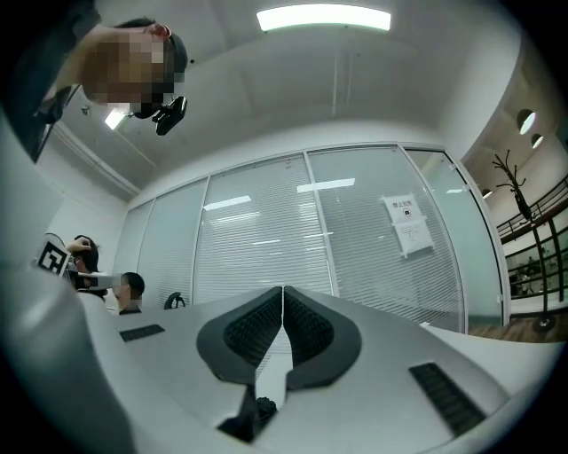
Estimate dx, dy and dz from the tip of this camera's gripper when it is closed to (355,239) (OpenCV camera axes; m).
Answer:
(0.409, 0.037, 0.603)

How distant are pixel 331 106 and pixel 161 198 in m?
2.412

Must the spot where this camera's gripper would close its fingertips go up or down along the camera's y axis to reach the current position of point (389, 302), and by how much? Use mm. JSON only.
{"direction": "down", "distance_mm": 365}

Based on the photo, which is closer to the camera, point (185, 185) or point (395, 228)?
point (395, 228)

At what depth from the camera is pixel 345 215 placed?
2.539 ft

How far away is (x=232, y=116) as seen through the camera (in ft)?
4.922

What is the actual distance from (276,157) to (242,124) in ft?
3.275

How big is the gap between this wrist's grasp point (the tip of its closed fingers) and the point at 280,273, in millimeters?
675

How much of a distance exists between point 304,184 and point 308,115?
1057mm

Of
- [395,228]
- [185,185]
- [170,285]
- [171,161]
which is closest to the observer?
[395,228]

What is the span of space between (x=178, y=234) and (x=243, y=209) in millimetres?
697

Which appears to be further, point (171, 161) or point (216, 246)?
point (171, 161)

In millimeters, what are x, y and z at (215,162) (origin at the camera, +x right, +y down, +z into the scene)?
(-750, -664, 1280)

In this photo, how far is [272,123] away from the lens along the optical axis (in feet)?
4.437

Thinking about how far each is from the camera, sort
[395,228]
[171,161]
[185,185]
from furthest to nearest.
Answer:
[171,161] → [185,185] → [395,228]

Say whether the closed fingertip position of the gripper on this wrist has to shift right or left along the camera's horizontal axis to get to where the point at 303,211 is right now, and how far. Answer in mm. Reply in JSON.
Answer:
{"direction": "right", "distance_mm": 124}

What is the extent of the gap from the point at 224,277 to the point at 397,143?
181.5 cm

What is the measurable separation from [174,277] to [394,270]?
1569mm

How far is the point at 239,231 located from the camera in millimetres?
901

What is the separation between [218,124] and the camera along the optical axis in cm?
157.0

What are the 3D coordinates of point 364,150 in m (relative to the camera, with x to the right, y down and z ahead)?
(0.665, -0.619, 0.943)

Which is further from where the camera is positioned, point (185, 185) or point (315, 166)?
point (185, 185)

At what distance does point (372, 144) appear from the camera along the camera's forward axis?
938mm

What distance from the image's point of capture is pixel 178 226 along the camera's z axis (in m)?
1.073

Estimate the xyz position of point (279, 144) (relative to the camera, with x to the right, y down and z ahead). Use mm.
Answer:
(-53, -750, 1162)

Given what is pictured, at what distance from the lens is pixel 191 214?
42.81 inches

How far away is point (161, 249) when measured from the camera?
3.370 feet
